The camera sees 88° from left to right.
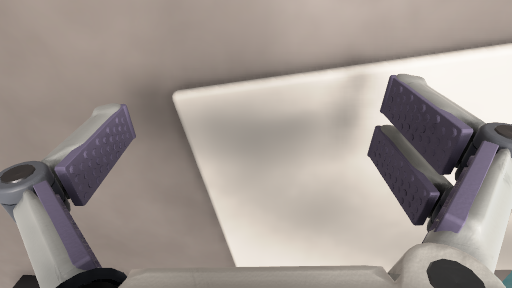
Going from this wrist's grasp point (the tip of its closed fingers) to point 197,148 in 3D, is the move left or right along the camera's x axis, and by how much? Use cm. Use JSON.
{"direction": "left", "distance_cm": 4.2}

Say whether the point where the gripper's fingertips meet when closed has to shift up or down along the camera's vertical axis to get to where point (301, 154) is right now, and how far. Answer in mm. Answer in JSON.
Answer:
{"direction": "down", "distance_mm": 20}

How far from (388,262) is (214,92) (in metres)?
0.23

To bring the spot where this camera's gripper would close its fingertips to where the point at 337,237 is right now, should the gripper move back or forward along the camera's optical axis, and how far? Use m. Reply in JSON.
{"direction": "forward", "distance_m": 0.111}

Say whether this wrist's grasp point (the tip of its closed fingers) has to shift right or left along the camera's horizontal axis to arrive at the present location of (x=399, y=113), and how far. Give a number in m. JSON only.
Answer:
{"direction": "right", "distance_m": 0.061}

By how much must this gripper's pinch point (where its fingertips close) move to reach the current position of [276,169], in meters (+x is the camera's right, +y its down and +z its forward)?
(0.016, 0.032, 0.070)

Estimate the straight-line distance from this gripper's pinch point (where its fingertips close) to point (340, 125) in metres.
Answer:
0.07

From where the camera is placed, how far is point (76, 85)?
0.602 ft

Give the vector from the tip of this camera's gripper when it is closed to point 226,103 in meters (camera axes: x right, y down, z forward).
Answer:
(-0.019, -0.014, 0.042)

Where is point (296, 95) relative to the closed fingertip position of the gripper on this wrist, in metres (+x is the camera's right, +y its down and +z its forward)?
(0.026, -0.018, 0.035)

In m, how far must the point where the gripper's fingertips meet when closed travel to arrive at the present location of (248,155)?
0.07

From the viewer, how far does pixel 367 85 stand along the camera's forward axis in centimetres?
15.8

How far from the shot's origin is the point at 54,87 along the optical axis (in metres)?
0.19

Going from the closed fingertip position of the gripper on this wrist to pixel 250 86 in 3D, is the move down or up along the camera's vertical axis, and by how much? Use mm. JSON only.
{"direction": "up", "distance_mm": 24}

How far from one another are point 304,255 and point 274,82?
180mm

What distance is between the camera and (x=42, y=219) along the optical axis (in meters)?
0.07

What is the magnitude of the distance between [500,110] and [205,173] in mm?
199

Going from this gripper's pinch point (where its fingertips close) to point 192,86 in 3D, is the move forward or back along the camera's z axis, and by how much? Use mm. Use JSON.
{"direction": "forward", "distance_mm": 48}

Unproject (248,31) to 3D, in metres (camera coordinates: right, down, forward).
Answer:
(-0.004, -0.066, 0.155)

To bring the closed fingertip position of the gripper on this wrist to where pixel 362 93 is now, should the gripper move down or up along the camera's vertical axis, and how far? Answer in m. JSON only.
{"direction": "up", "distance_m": 0.019}
